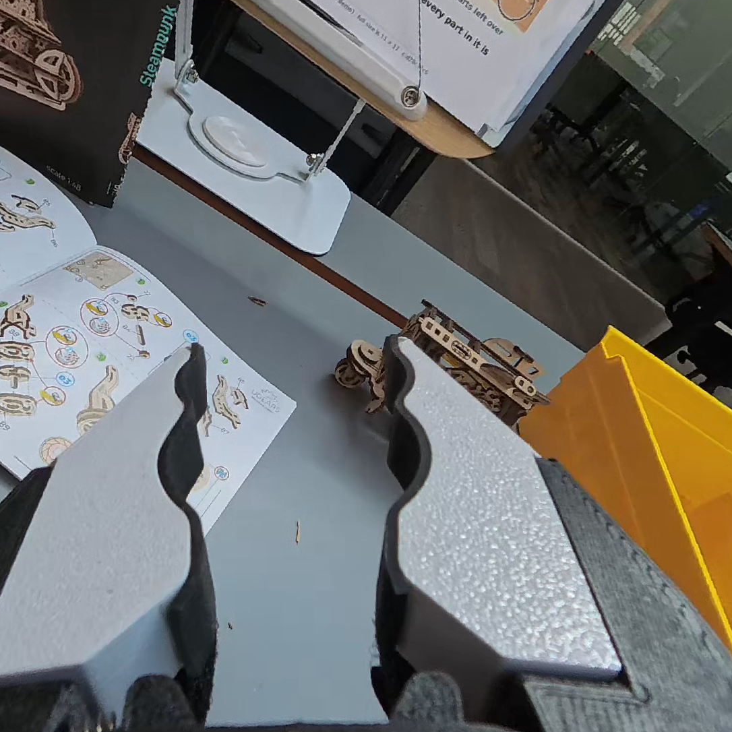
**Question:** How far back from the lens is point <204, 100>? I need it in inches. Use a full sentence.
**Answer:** Along the camera's viewing axis, point <204, 100> is 19.2 in out.

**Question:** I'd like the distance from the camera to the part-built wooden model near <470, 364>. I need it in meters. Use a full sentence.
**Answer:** In this image, the depth of the part-built wooden model near <470, 364> is roughly 0.319 m.

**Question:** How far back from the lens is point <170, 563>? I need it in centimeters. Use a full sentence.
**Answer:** The estimated depth of point <170, 563> from the camera is 7.1 cm.

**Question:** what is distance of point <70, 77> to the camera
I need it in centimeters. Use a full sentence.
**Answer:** The estimated depth of point <70, 77> from the camera is 27.9 cm.

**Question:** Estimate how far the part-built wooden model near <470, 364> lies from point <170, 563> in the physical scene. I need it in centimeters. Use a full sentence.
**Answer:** From point <170, 563> to the part-built wooden model near <470, 364> it is 26.3 cm.

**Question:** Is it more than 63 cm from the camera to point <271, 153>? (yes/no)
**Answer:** no

